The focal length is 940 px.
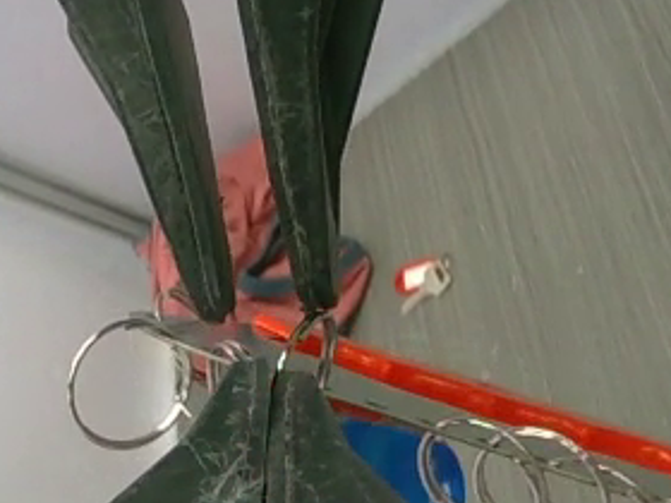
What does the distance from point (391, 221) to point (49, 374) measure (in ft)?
1.19

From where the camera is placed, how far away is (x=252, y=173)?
2.941 feet

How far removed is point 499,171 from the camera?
71.0 centimetres

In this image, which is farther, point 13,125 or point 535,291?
point 13,125

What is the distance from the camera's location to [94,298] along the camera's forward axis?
3.161 feet

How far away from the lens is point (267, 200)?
0.88m

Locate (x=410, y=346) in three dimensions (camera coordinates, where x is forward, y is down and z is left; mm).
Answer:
(717, 72, -56)

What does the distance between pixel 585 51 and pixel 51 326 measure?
554mm

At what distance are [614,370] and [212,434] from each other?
0.51m

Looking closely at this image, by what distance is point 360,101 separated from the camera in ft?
2.92

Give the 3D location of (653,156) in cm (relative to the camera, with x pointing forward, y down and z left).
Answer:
(61.2, -6.0, -20.2)

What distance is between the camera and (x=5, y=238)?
92.1 centimetres

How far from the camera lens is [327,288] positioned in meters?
0.15

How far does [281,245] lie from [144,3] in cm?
71.2

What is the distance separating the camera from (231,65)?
34.49 inches

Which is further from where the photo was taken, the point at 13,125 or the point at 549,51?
the point at 13,125

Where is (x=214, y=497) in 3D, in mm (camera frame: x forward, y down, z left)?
(89, 24, 12)

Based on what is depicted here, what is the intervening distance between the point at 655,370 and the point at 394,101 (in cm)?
36.5

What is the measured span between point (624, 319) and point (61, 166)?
607mm

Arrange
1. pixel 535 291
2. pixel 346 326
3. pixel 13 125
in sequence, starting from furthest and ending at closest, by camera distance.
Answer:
pixel 13 125, pixel 346 326, pixel 535 291

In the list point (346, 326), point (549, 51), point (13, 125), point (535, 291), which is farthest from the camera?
point (13, 125)

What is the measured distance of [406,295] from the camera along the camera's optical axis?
2.424ft

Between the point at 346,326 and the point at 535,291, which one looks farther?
the point at 346,326
